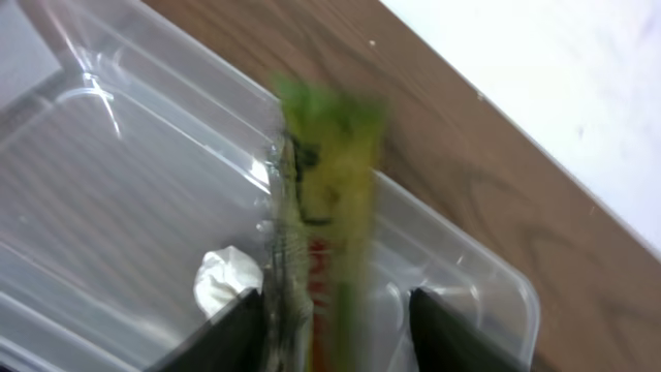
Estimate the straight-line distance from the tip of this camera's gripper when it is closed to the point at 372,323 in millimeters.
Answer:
164

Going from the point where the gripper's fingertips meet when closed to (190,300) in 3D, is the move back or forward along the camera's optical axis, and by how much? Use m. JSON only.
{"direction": "forward", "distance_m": 0.117}

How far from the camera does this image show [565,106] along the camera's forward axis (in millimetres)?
308

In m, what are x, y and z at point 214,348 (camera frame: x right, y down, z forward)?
(-0.023, 0.031, 0.064)

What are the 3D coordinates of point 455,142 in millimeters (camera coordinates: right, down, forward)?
(117, -43, 319)

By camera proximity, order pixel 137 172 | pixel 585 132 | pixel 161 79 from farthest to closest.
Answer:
1. pixel 585 132
2. pixel 161 79
3. pixel 137 172

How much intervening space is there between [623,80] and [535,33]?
0.253 feet

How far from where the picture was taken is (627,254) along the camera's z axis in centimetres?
34.9

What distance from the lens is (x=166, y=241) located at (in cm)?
21.8

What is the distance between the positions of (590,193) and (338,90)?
0.294 m

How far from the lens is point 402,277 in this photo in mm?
261

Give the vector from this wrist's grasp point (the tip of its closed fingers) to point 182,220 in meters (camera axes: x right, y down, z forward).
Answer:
(-0.100, -0.011, 0.129)

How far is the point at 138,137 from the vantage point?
0.758 feet

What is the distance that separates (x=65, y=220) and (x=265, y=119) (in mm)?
147

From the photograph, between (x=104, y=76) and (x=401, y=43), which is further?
(x=401, y=43)

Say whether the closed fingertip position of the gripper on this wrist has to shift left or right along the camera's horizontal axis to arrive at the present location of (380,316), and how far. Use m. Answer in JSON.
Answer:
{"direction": "right", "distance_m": 0.036}

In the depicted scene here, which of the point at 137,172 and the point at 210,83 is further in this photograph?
the point at 210,83

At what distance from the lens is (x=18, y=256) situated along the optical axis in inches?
7.54

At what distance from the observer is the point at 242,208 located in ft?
0.784

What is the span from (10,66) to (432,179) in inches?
12.06

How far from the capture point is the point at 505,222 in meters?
0.310

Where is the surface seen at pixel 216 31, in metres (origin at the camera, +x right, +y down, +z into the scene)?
(-0.096, -0.128, 0.275)

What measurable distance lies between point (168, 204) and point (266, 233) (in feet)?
0.224

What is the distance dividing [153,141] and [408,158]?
203 mm

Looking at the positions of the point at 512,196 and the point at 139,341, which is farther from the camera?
the point at 512,196

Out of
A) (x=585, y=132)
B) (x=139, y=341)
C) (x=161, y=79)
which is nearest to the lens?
(x=139, y=341)

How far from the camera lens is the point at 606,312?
1.044ft
